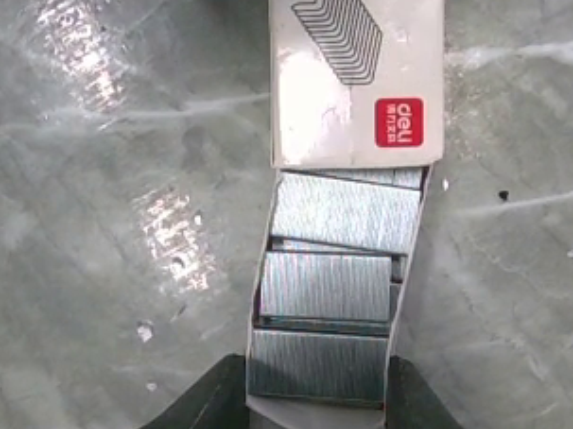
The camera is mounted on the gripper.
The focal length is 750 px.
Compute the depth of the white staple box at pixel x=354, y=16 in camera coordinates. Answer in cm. about 14.2 cm
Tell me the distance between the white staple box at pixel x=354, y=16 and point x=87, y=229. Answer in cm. about 6.9 cm
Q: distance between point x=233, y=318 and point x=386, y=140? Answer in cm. about 4.7 cm
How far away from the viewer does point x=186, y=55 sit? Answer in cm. about 15.4 cm
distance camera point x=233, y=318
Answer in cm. about 15.3 cm
